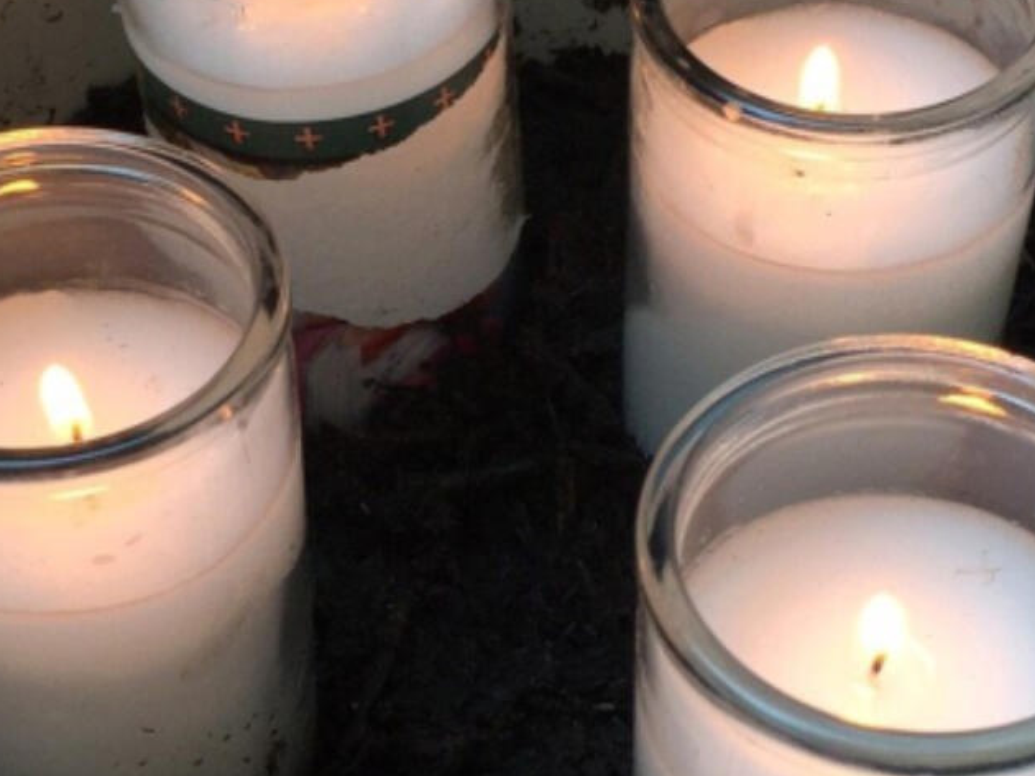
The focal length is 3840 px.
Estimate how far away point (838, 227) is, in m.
0.478
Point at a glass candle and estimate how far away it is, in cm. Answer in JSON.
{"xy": [894, 727], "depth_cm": 42.1}
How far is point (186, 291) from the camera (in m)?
0.494
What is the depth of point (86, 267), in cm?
49.7
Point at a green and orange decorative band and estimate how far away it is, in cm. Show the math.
Pixel: (311, 135)
Endpoints: (158, 135), (501, 60)
Apparent size = sqrt((501 - 158)^2 + (135 - 60)^2) = 351 px
True size ≈ 4.5 cm
Distance = focal length * true size / apparent size = 3840 * 4.5 / 351 = 49.2 cm
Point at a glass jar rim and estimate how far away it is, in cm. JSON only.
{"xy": [983, 397], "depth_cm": 45.0}
